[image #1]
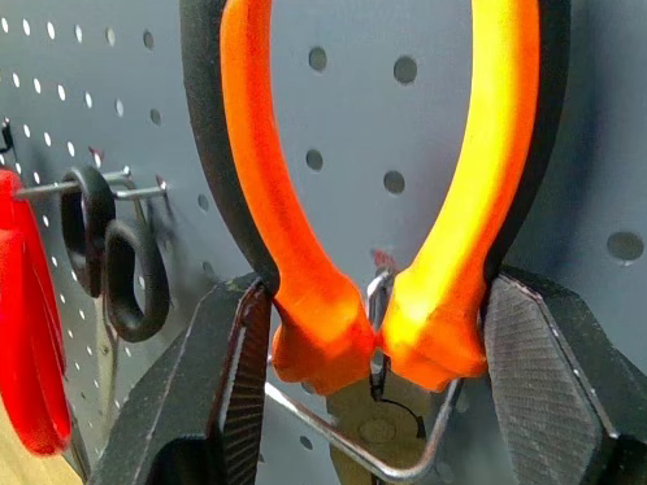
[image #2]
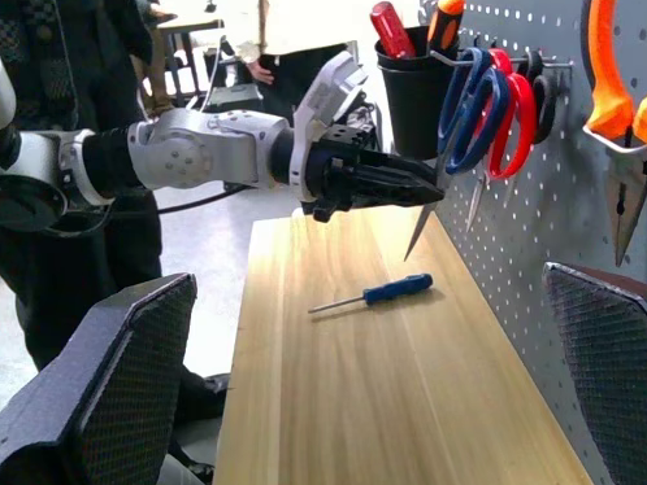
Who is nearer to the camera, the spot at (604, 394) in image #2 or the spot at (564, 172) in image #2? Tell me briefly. The spot at (604, 394) in image #2 is closest.
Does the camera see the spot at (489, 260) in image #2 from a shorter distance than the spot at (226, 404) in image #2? no
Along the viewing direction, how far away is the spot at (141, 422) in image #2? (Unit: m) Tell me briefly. The spot at (141, 422) in image #2 sits about 0.073 metres away.
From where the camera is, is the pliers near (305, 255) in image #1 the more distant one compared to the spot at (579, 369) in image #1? yes
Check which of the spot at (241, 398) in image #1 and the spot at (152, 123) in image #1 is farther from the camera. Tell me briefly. I think the spot at (152, 123) in image #1.
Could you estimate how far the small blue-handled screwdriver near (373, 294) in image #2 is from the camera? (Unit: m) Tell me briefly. 0.612 metres from the camera.
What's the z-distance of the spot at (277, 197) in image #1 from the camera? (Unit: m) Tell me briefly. 0.081 metres from the camera.
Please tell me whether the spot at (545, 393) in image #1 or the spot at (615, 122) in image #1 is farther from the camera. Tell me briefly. It would be the spot at (615, 122) in image #1.
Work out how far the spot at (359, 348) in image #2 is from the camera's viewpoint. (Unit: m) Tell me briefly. It's roughly 0.540 metres from the lens.
